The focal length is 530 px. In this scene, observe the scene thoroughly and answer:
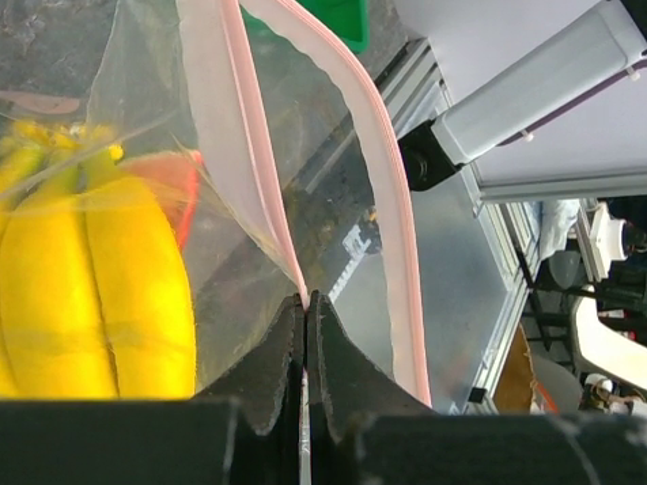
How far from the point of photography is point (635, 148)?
31.12 inches

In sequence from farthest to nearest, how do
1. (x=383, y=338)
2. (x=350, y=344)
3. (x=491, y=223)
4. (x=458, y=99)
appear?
1. (x=491, y=223)
2. (x=458, y=99)
3. (x=383, y=338)
4. (x=350, y=344)

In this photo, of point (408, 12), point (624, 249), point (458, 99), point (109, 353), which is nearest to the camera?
point (109, 353)

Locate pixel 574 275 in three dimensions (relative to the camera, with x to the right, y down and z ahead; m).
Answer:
(0.743, 0.097, 1.590)

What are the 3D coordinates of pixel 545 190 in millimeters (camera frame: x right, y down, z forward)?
(369, -86, 890)

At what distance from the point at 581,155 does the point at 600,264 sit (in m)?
0.689

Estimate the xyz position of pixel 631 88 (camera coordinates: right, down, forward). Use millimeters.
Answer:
(422, -211, 732)

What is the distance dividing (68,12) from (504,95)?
0.370 meters

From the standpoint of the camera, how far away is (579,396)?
1.445m

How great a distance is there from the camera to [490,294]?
0.971m

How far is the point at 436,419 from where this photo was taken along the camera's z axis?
0.034 m

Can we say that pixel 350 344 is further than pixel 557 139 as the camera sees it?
No

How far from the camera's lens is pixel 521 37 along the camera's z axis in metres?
0.749

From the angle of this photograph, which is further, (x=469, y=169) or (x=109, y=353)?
(x=469, y=169)

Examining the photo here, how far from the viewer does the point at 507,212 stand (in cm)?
103.7

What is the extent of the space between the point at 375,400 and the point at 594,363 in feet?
9.758

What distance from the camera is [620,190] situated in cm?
82.9

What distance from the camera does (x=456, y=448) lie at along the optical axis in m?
0.032

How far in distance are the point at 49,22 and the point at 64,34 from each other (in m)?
0.013

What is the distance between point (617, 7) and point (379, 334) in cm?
45.3

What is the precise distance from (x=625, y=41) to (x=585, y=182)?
0.482 metres

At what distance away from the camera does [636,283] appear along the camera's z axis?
243.7 cm
